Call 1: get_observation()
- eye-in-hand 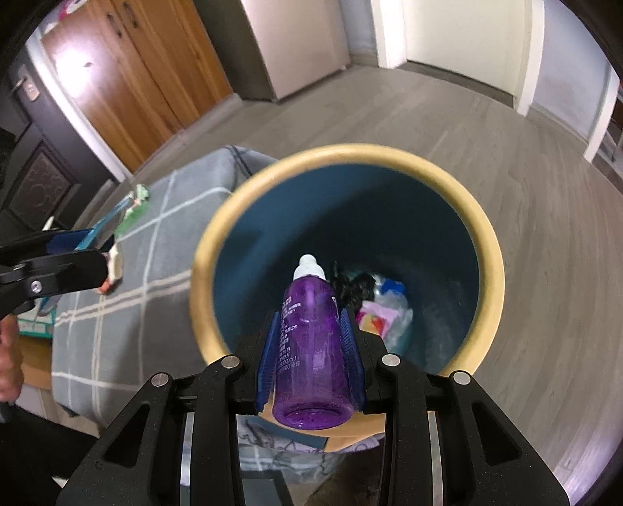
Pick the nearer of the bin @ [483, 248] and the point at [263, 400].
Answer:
the point at [263, 400]
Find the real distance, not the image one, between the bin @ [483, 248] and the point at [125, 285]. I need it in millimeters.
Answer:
417 mm
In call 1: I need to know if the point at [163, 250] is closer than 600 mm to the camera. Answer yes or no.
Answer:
yes
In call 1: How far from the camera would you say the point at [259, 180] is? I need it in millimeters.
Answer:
236 mm
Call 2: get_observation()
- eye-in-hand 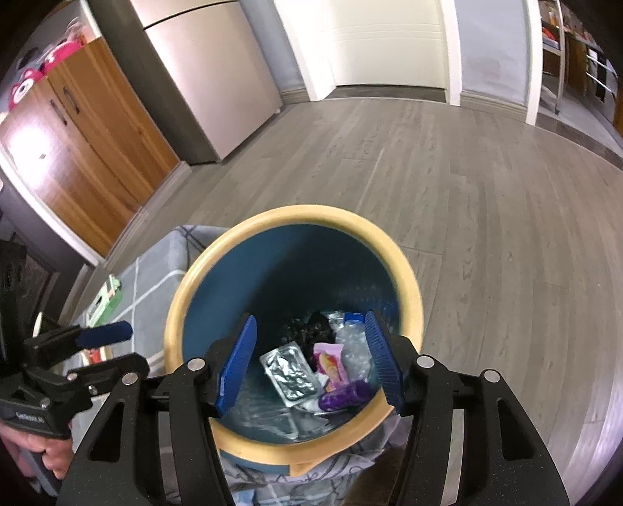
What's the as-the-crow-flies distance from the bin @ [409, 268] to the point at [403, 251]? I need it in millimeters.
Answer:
336 mm
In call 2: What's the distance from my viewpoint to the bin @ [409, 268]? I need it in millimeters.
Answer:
186 mm
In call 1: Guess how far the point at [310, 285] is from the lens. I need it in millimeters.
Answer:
131 mm
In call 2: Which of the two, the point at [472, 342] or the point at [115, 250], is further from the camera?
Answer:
the point at [115, 250]
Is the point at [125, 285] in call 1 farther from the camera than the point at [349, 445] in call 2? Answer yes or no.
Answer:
yes
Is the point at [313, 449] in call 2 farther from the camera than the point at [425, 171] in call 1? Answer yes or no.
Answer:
no
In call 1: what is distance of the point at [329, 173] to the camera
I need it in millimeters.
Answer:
250 mm
